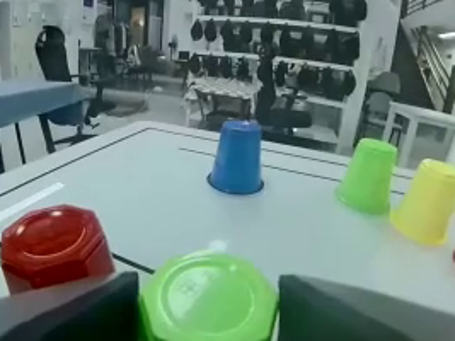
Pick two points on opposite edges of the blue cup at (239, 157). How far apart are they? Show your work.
Actual size ~ 5.2 cm
Endpoints: (215, 157), (259, 157)
Size in pixels = 259 - 215 = 44 px
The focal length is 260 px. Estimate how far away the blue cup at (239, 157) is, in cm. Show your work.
Distance from the camera = focal length * actual size / size in pixels = 260 * 5.2 / 44 = 30.7 cm
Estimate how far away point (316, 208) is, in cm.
28.2
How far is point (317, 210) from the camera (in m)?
0.28
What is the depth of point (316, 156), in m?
0.45
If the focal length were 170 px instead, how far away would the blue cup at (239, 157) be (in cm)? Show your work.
Distance from the camera = focal length * actual size / size in pixels = 170 * 5.2 / 44 = 20.1 cm
